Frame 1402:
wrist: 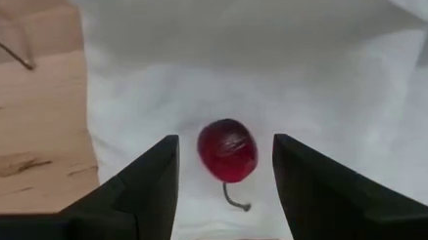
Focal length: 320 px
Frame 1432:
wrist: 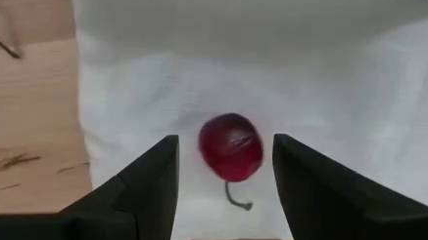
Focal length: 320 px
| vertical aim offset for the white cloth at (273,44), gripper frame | up 3.4 cm |
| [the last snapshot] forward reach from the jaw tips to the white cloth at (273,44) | 0.9 cm |
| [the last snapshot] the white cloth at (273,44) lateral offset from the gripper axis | right 1.4 cm |
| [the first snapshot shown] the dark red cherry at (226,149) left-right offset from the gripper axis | left 0.1 cm |
